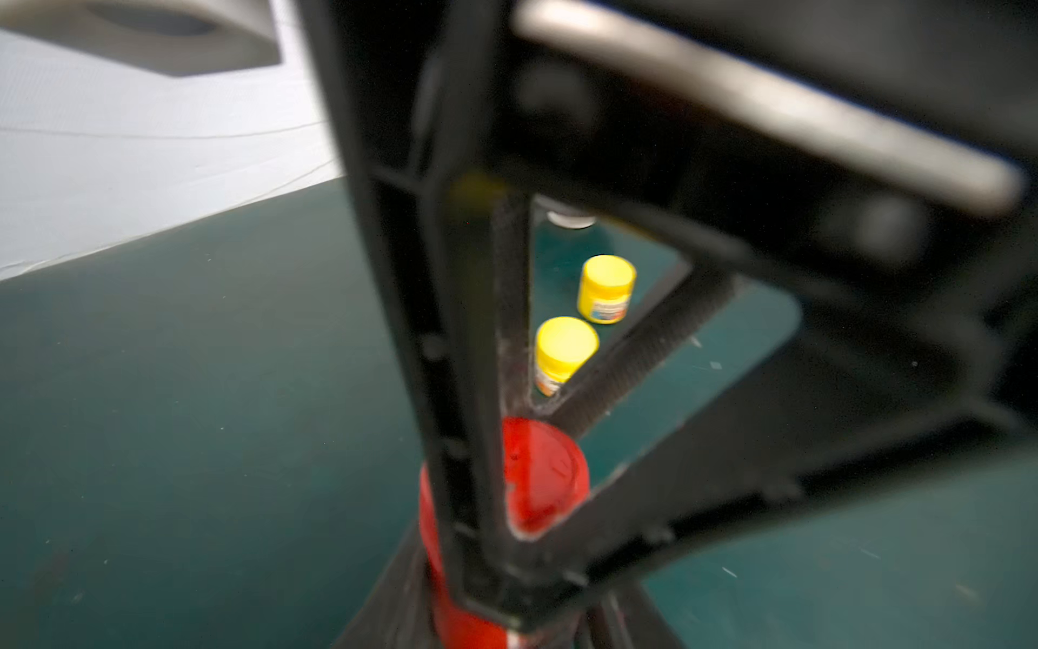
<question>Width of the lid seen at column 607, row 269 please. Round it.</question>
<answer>0.03 m</answer>
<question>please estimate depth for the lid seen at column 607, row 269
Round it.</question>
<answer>0.24 m</answer>
